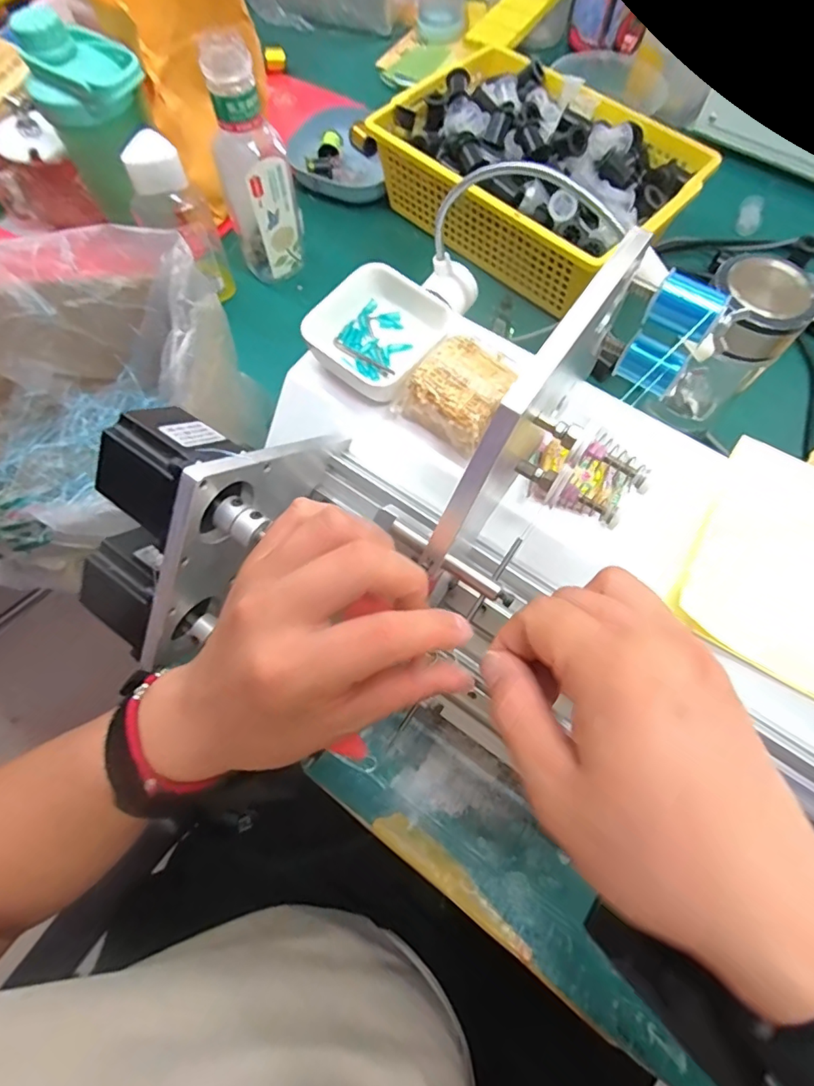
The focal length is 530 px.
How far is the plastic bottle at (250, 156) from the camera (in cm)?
49.9
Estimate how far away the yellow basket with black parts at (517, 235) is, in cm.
56.0
